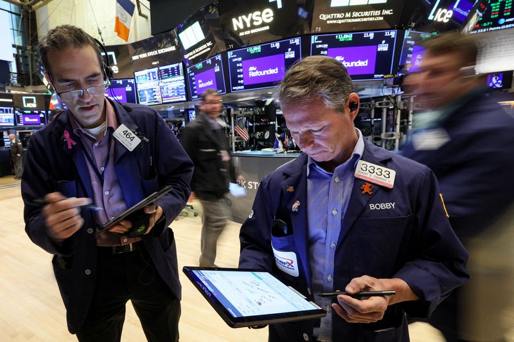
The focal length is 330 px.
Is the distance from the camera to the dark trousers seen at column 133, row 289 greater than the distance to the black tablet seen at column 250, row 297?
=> Yes.
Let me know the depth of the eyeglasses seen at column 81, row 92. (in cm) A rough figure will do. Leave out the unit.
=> 89
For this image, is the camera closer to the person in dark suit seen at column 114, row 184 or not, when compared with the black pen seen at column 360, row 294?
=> No.
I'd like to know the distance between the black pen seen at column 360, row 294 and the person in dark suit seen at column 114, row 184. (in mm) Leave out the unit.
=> 710
